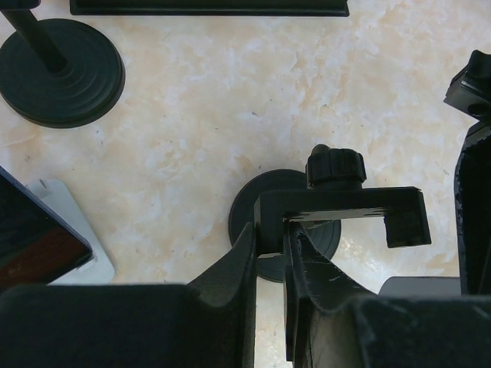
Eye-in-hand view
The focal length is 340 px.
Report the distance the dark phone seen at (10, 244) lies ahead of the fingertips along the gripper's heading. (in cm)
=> 2.8
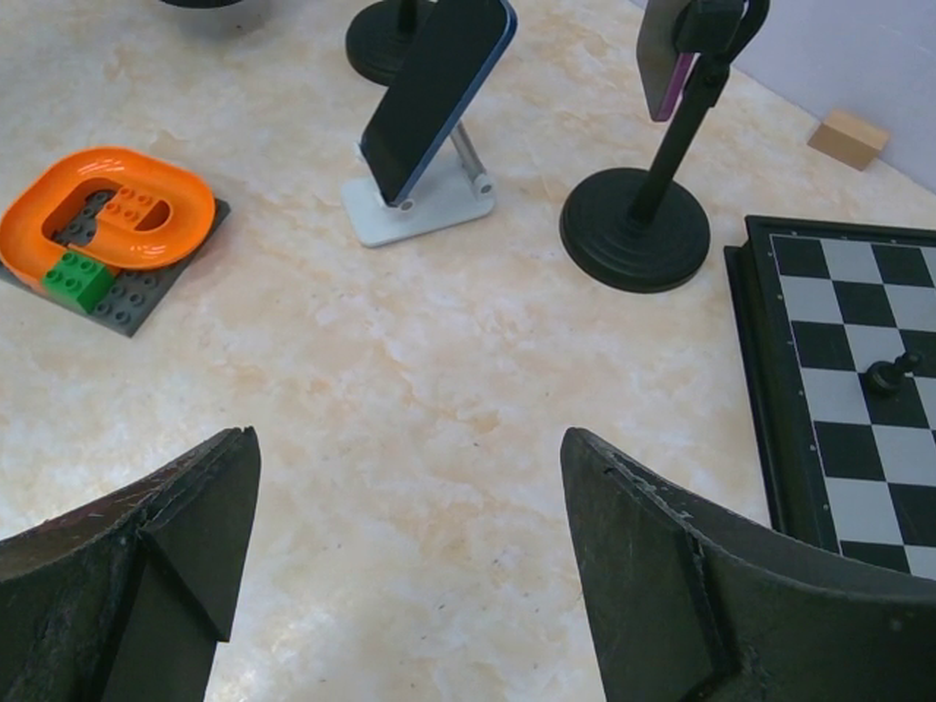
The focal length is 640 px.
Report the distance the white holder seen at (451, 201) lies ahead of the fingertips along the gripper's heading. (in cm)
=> 32.7
